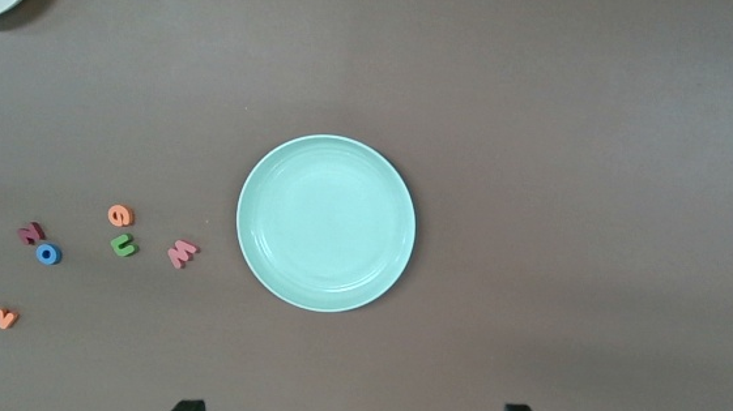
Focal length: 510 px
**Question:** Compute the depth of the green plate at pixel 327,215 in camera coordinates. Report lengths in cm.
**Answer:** 57.5 centimeters

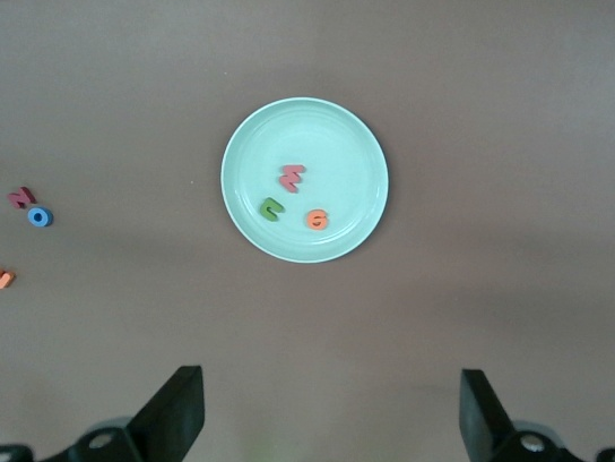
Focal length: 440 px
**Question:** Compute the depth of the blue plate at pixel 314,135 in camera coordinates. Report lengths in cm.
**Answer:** 52.3 centimeters

